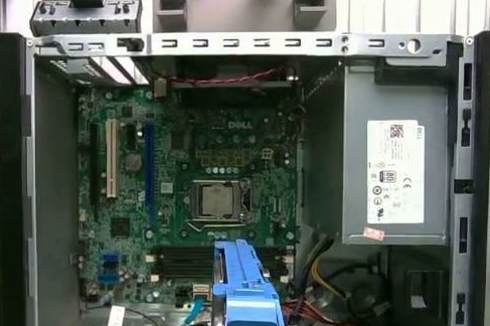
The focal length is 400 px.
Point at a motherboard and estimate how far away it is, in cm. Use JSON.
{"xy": [182, 173], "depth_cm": 44.4}
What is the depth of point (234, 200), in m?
0.440
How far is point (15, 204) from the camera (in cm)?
29.2
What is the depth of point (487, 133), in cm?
28.1
